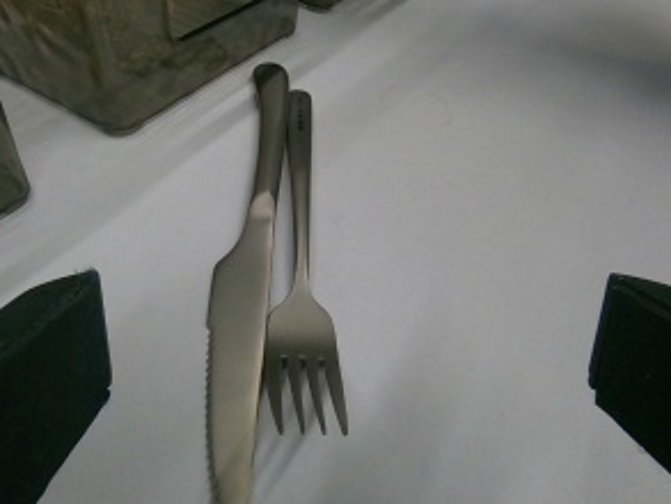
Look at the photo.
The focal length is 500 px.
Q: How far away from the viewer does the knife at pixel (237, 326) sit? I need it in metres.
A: About 0.164m from the camera.
